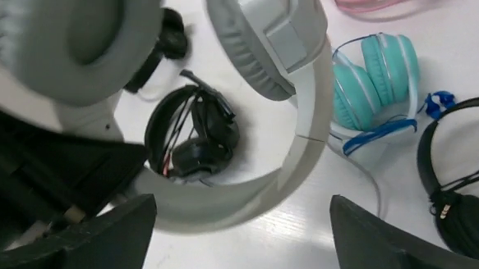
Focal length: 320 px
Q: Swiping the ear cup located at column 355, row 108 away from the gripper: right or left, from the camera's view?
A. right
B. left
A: A
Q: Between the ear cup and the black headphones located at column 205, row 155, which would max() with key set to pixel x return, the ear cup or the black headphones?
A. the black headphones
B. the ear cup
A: B
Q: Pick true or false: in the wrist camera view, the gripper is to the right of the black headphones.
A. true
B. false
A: A
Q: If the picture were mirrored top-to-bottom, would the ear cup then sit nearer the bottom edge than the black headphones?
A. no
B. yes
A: B
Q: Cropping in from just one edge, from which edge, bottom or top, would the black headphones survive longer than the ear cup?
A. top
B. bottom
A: A
